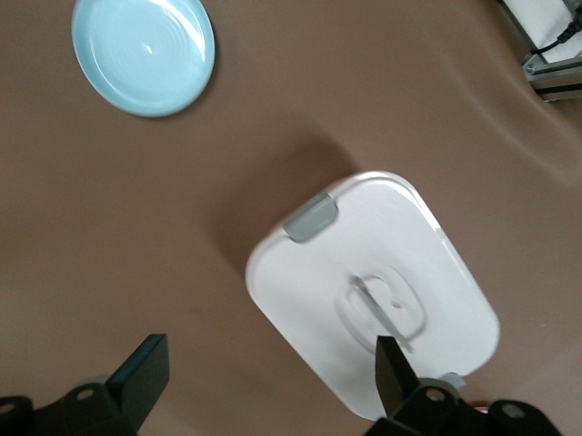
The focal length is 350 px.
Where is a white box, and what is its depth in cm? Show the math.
Pixel: (382, 272)
Opposite edges: (294, 349), (453, 245)
Apparent size = √((453 - 294)² + (349 - 245)²) = 190 px
Physical size ≈ 24.0 cm
Distance = focal length × physical size / apparent size = 350 × 24.0 / 190 = 44.2 cm
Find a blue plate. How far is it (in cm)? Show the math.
Pixel: (144, 54)
Opposite edges: (77, 59), (215, 59)
Apparent size = 215 - 77 = 138 px
Physical size ≈ 18.4 cm
Distance = focal length × physical size / apparent size = 350 × 18.4 / 138 = 46.7 cm
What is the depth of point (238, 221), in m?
0.564
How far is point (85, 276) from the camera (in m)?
0.568
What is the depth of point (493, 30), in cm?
51.7
